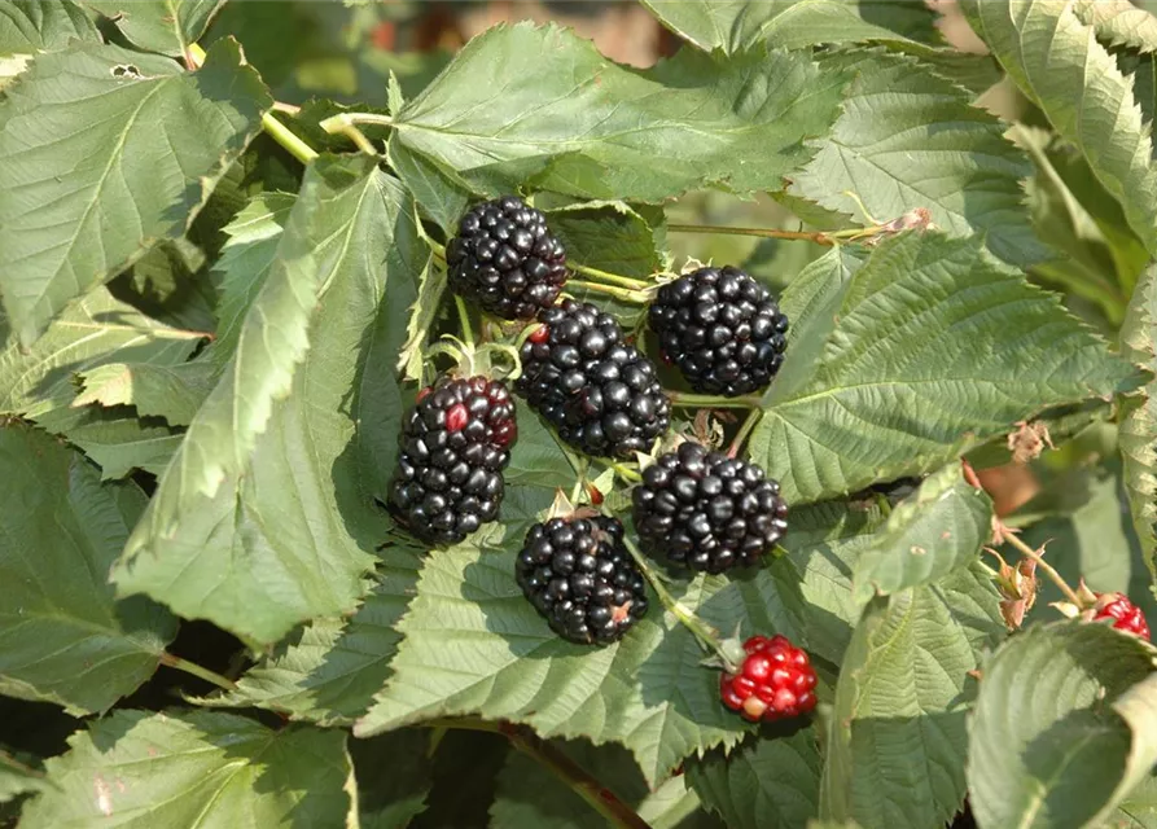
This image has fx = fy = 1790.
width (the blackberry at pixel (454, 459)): 1.6 centimetres
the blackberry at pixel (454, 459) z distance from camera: 26.0 centimetres
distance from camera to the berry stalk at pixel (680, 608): 27.1 centimetres
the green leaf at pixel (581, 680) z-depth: 26.7 centimetres
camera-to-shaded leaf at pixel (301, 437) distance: 27.0 centimetres
